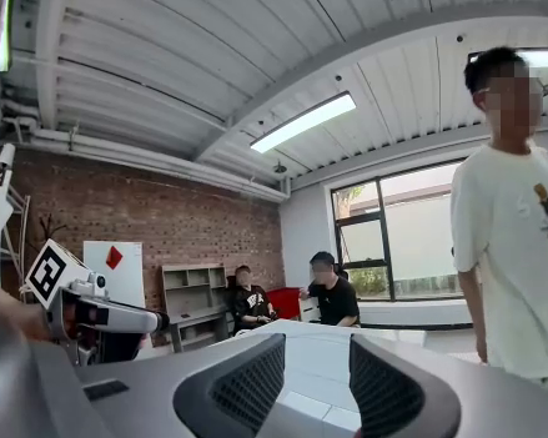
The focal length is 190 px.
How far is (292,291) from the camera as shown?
3271 millimetres

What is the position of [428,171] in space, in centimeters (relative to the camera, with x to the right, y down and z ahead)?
(246.7, -87.6, 241.7)

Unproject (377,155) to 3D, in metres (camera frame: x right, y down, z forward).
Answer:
(1.617, -1.084, 2.700)

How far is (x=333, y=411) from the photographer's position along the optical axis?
152 mm

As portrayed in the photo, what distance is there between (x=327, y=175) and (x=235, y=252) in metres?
2.109

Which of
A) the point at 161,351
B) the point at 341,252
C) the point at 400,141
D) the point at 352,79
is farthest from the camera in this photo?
the point at 341,252

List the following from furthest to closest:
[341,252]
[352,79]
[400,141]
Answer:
[341,252] > [400,141] > [352,79]

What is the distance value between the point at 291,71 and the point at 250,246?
2.674m

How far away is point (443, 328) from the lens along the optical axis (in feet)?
5.541

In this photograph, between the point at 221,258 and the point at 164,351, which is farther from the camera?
the point at 221,258

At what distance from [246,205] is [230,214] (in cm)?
40.2

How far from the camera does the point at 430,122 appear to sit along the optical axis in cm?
191.4

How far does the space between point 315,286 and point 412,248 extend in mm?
1940

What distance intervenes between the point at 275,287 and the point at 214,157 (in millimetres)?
2562

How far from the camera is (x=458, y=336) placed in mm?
1395

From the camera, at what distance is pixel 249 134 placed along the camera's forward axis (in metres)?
2.500

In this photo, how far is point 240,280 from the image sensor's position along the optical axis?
234.2 centimetres

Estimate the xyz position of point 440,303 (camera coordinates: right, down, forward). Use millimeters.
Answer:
(2358, 1202, 1861)

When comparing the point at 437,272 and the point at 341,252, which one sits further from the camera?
the point at 341,252

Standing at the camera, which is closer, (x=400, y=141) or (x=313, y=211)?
(x=400, y=141)

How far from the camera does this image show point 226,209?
3.237 m

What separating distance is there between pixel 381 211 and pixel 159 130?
137.01 inches

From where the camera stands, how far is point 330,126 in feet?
7.602
